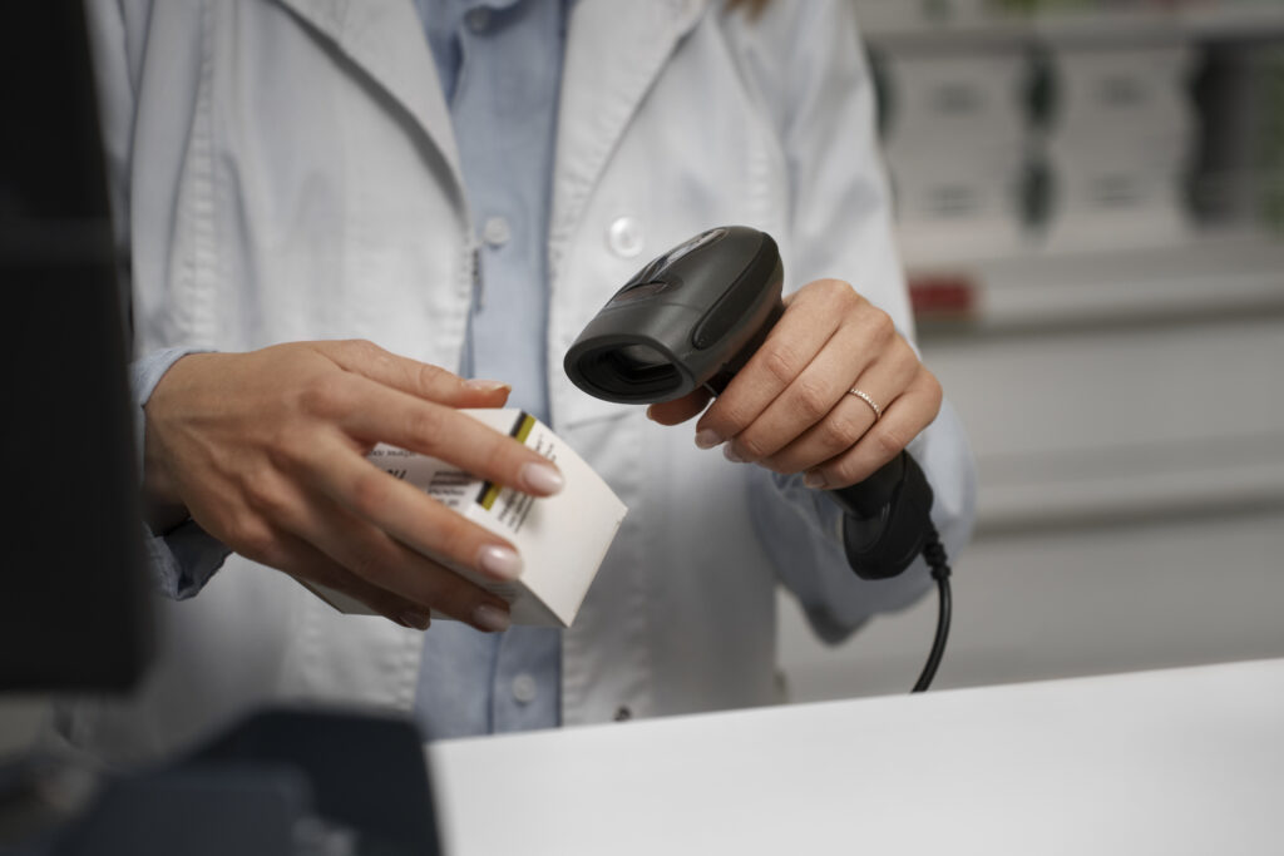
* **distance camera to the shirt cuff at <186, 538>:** 571 mm
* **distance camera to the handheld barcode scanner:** 501 mm
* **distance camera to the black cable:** 609 mm
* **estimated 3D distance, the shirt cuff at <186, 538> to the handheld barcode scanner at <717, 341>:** 229 mm
